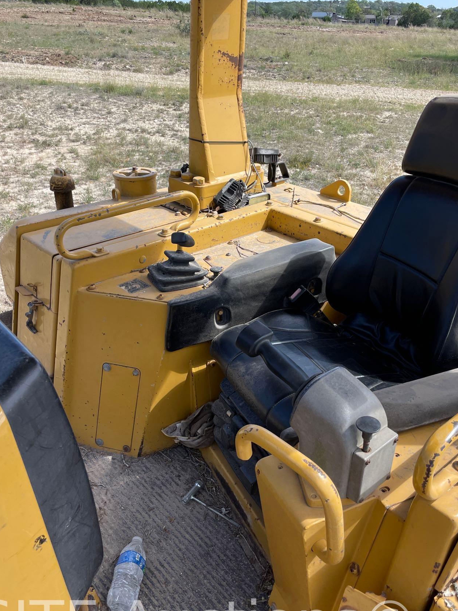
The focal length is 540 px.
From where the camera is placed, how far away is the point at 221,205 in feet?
10.6

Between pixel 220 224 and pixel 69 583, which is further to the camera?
pixel 220 224

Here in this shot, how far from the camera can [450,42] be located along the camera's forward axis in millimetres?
24612

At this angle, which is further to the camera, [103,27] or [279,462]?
[103,27]

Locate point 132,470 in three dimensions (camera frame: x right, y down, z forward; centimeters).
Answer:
(-48, 82, 267)

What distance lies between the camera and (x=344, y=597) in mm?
1575

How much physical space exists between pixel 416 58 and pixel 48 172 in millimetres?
15723

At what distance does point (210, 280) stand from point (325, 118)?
28.1ft

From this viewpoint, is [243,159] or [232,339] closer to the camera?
[232,339]

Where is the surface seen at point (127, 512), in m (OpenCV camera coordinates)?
(-0.47, 0.95, 2.47)

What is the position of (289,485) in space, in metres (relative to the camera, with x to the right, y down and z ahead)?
(0.18, 0.54, 1.63)

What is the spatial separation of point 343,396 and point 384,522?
0.40 metres

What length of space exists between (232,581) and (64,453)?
4.21 ft

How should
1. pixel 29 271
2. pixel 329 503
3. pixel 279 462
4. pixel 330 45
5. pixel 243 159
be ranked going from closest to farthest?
pixel 329 503 → pixel 279 462 → pixel 29 271 → pixel 243 159 → pixel 330 45

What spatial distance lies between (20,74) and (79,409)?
44.5ft

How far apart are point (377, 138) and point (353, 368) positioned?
25.2 ft

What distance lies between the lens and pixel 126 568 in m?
2.13

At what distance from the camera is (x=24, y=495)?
112 centimetres

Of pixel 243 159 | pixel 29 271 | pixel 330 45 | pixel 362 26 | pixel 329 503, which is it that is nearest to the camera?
pixel 329 503

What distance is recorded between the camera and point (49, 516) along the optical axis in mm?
1220

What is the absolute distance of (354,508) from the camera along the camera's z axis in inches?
61.1

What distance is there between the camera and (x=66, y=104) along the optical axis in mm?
10723

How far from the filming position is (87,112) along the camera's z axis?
1027cm
